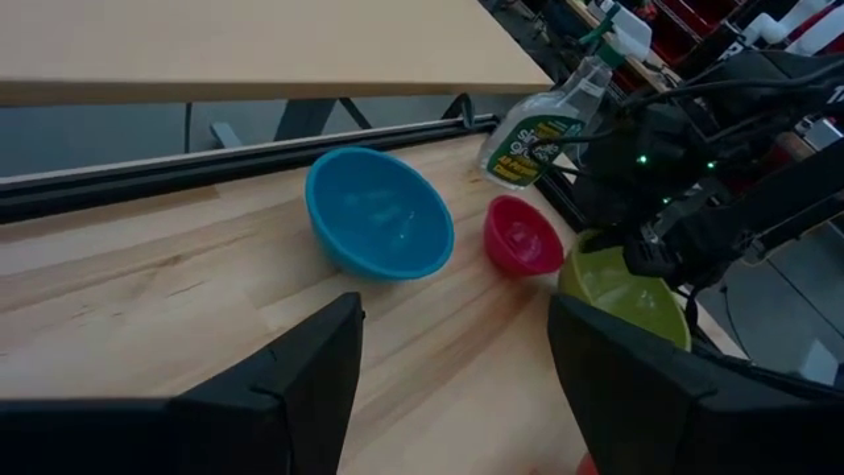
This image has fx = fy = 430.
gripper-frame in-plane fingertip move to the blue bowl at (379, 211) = 6 centimetres left / 7 centimetres down
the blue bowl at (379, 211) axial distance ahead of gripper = 35 centimetres
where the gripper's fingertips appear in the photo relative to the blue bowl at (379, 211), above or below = below
